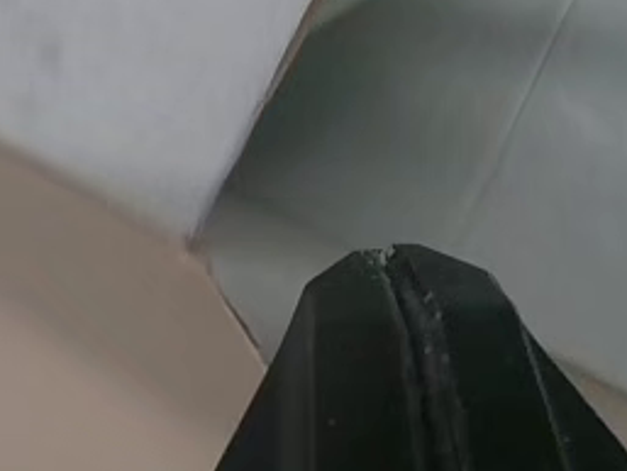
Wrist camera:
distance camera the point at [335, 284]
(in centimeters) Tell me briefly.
Maybe 8.8 centimeters.
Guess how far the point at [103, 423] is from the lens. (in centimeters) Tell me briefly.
Estimated at 20.2 centimeters.
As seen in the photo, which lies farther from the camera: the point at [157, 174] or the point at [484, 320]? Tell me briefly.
That would be the point at [157, 174].
